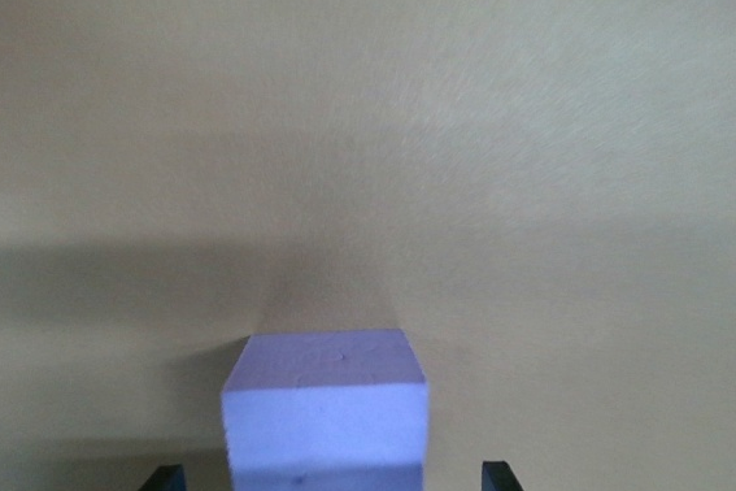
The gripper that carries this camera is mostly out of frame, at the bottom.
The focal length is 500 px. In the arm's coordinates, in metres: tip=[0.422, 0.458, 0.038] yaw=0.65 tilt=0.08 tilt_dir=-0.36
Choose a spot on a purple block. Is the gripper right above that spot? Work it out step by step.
Purple block: pixel (327, 474)
Where the gripper would land: (334, 472)
Gap right in the picture ≈ -0.001 m
Gap up in the picture ≈ 0.010 m
Picture right, in the arm's axes = (cos(yaw), sin(yaw)) = (cos(0.65), sin(0.65)) = (0.796, 0.605)
Picture up, in the arm's axes = (-sin(yaw), cos(yaw)) = (-0.605, 0.796)
Move = gap right × picture right + gap up × picture up = -0.001 × (0.796, 0.605) + 0.010 × (-0.605, 0.796) = (-0.007, 0.007) m
Target = tip + move = (0.422, 0.458) + (-0.007, 0.007) = (0.415, 0.465) m
Distance to move = √((-0.007)² + 0.007²) = 0.010 m
Lined up (within 0.02 m)? 0.010 < 0.02, so yes
